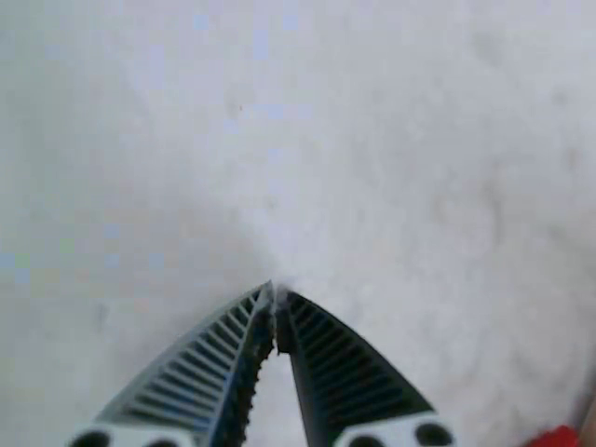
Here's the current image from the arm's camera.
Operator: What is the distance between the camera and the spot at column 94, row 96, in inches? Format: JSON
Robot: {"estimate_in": 5.2}
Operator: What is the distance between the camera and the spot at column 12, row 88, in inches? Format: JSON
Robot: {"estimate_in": 5.2}
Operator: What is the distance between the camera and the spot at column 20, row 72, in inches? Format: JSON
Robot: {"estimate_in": 5.1}
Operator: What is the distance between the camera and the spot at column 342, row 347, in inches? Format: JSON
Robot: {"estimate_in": 4.0}
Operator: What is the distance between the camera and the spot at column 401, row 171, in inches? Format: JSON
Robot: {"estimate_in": 5.2}
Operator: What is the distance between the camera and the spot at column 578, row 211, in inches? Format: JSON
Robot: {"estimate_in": 5.2}
